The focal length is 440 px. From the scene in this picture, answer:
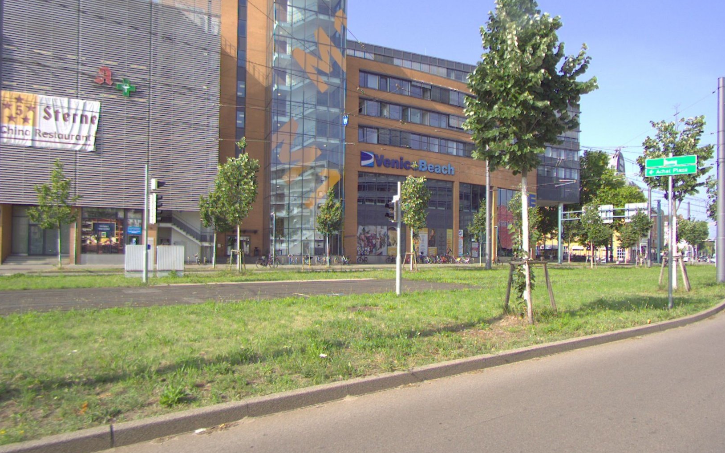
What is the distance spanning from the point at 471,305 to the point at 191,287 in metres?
9.89

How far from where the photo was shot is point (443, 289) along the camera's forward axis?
1515 cm

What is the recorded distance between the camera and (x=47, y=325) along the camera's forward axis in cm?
749

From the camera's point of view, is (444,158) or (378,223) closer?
(378,223)

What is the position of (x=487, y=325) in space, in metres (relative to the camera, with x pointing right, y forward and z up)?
(2.13, 7.49, -1.63)

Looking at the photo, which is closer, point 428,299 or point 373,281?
point 428,299

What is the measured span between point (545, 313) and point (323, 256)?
37.0m

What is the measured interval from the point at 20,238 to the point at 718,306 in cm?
4480

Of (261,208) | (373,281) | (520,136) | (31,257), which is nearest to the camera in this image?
(520,136)

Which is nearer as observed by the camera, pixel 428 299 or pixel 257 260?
pixel 428 299

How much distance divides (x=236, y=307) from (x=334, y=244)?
38.6 m

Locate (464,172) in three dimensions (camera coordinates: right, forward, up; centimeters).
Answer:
(1368, 5973, 694)

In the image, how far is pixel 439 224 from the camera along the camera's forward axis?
57.5 meters

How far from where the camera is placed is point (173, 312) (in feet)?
29.6

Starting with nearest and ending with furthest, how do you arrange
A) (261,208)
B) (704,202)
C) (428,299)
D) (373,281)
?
(428,299)
(373,281)
(704,202)
(261,208)

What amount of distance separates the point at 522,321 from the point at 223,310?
606cm

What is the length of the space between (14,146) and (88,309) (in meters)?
33.3

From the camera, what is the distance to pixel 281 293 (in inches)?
535

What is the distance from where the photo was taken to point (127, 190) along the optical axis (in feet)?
120

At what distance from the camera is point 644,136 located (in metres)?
16.6

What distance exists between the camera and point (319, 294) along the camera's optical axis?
41.0 ft

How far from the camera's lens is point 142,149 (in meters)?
37.2

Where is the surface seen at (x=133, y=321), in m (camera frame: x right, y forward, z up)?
(-4.40, 8.23, -1.74)
